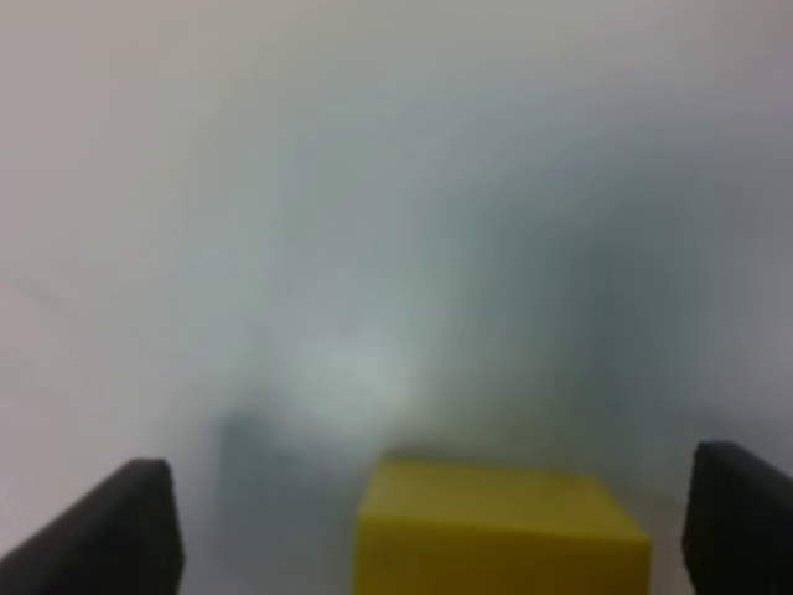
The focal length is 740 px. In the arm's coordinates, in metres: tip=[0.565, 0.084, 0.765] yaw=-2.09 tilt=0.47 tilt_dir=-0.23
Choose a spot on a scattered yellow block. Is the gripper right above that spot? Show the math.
Scattered yellow block: at (501, 534)
Where the gripper would land: (422, 494)
Gap right in the picture ≈ 0.012 m
Gap up in the picture ≈ -0.003 m
Picture right, in the arm's axes = (cos(yaw), sin(yaw)) = (cos(-2.09), sin(-2.09)) = (-0.496, -0.868)
Picture up, in the arm's axes = (-sin(yaw), cos(yaw)) = (0.868, -0.496)
Move = gap right * picture right + gap up * picture up = 0.012 * (-0.496, -0.868) + (-0.003) * (0.868, -0.496) = (-0.009, -0.009) m
Goal = tip + move = (0.565, 0.084) + (-0.009, -0.009) = (0.556, 0.075) m
Length of the move = sqrt((-0.009)^2 + (-0.009)^2) = 0.013 m
Lined up (within 0.02 m)? 0.013 < 0.02, so yes
